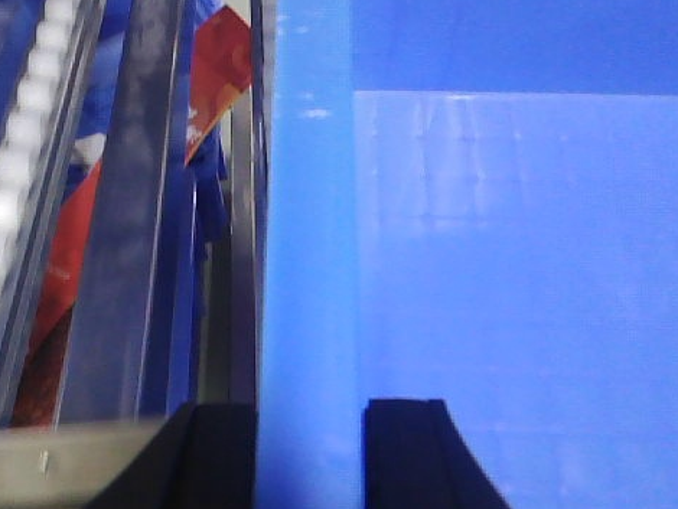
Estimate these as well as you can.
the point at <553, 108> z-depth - 32.1 cm.
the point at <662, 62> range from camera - 30.6 cm.
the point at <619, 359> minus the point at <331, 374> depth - 17.1 cm.
